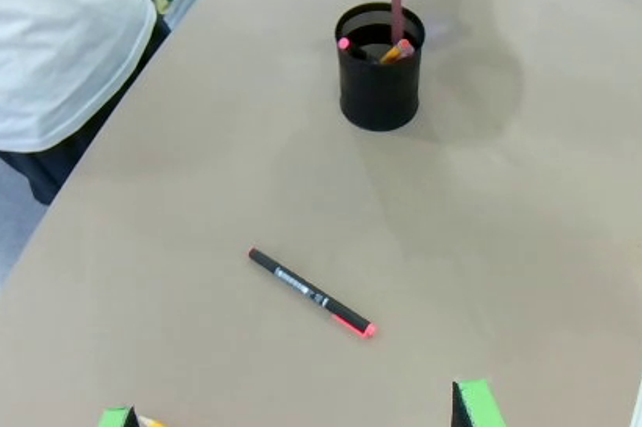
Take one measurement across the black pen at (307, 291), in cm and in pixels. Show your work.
Real size: about 13.3 cm
Opposite edges: (249, 254), (373, 333)
Size in the image = sqrt((373 - 249)^2 + (333 - 254)^2) = 147 px
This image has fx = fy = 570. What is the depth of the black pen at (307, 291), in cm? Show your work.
Distance from the camera = focal length * real size / size in the image = 570 * 13.3 / 147 = 51.6 cm
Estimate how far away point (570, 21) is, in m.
0.60
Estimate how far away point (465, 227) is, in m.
0.51
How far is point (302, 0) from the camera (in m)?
0.66
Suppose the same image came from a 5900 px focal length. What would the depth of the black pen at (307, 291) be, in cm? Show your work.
Distance from the camera = focal length * real size / size in the image = 5900 * 13.3 / 147 = 533.8 cm
